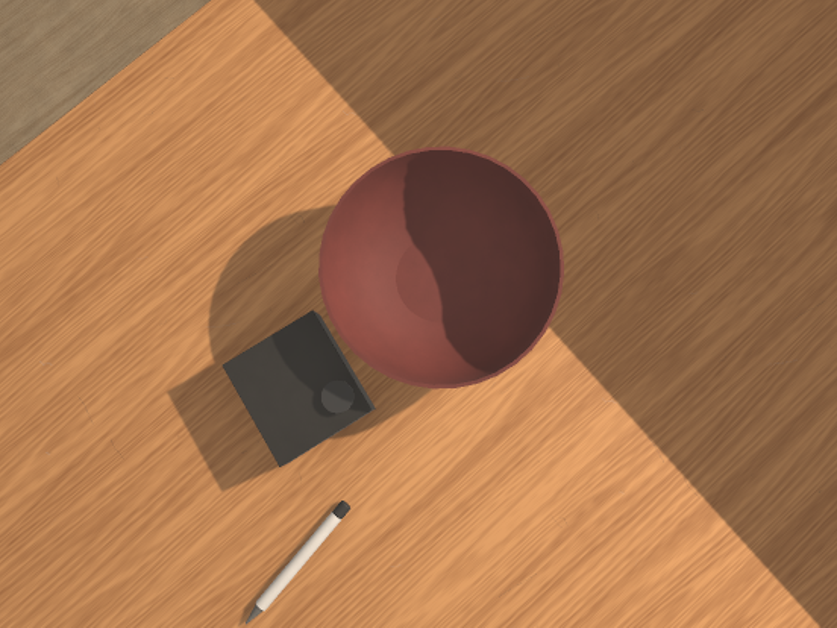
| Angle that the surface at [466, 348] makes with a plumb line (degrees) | 45° |
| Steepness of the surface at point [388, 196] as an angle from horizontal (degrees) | 58° |
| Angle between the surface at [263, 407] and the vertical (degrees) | 90° |
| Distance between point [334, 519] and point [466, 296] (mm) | 223 millimetres |
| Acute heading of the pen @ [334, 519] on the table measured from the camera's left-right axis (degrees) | 49° |
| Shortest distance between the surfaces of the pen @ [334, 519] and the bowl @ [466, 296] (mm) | 127 millimetres |
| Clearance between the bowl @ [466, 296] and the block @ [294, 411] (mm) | 20 millimetres |
